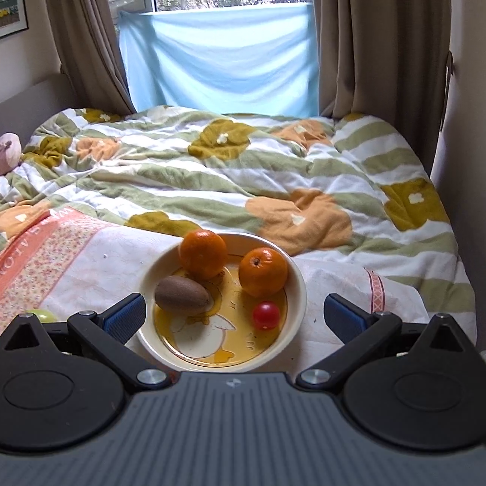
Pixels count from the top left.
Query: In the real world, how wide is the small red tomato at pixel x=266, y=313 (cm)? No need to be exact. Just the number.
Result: 3
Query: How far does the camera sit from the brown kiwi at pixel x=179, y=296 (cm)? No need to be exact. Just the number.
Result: 30
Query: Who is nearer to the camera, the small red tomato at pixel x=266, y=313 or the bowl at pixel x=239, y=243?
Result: small red tomato
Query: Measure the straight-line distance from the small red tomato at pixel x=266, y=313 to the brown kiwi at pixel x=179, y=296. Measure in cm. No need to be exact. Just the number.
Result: 10
